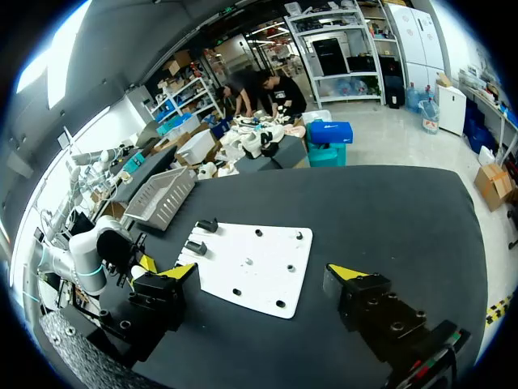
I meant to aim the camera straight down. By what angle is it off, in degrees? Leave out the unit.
51
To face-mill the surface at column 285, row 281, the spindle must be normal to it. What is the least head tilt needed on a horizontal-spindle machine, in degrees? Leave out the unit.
90
